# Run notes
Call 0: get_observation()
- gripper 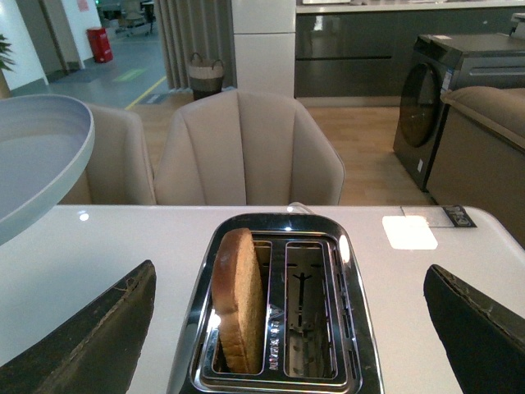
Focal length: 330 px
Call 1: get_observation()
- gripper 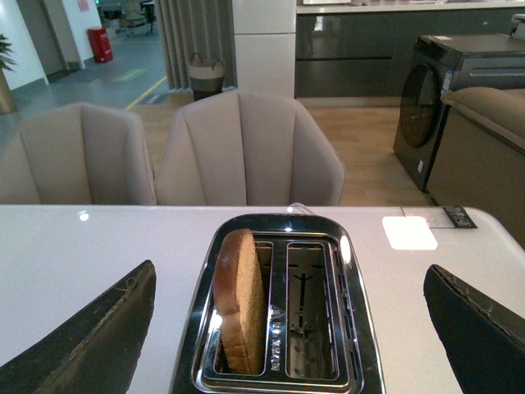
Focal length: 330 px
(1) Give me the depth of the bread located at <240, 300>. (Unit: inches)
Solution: 9.6 in
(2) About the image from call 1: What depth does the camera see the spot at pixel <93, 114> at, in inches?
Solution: 32.8 in
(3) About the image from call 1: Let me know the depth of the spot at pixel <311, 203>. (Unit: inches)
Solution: 35.4 in
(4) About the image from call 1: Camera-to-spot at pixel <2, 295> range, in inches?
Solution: 21.2 in
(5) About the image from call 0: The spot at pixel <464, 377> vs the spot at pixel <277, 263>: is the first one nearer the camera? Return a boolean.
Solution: true
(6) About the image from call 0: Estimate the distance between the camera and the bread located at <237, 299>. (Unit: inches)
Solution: 9.5 in
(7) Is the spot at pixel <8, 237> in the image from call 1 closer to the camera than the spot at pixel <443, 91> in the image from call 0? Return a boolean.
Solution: true
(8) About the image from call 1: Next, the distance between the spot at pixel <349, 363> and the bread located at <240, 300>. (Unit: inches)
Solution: 3.5 in
